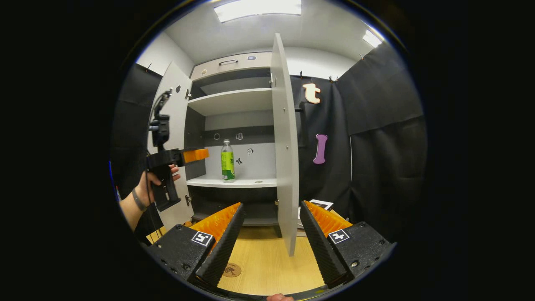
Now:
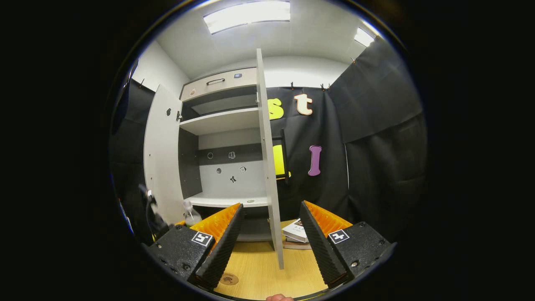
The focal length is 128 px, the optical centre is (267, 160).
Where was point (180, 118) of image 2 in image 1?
[189, 97]
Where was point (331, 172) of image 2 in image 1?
[335, 162]
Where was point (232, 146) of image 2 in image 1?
[240, 127]
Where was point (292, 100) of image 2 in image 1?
[300, 88]
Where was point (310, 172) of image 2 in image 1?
[315, 160]
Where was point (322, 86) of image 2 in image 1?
[330, 78]
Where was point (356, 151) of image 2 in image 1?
[361, 143]
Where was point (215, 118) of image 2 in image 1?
[227, 97]
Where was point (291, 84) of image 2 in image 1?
[300, 73]
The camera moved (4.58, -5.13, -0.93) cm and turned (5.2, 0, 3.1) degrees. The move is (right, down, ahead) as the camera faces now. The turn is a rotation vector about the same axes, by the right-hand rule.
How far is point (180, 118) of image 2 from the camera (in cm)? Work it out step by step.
Match in image 1: (189, 97)
Lens distortion: too large to triangulate
Depth by eye ≈ 55.4 cm
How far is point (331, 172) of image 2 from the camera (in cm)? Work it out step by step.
Match in image 1: (335, 162)
Lens distortion: too large to triangulate
Depth by eye ≈ 103.2 cm
